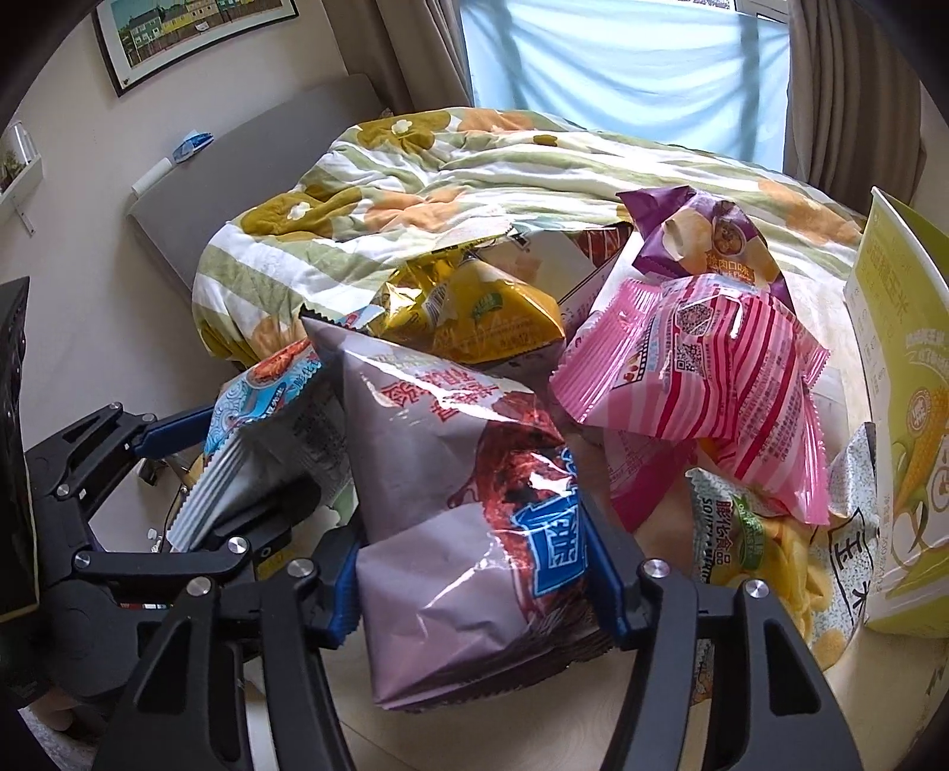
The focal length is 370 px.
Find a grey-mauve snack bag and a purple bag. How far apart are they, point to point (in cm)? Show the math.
Grey-mauve snack bag: at (473, 563), depth ~ 7.3 cm
Purple bag: at (693, 231), depth ~ 16.4 cm
Difference across the image ~ 18.3 cm
Depth difference = 16.4 - 7.3 = 9.1 cm
Total distance = sqrt(difference across the image**2 + depth difference**2) = sqrt(18.3**2 + 9.1**2) = 20.4 cm
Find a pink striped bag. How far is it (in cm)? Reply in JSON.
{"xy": [700, 357], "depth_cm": 9.8}
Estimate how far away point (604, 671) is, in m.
0.12
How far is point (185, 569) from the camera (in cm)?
7.1
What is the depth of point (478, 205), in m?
0.66
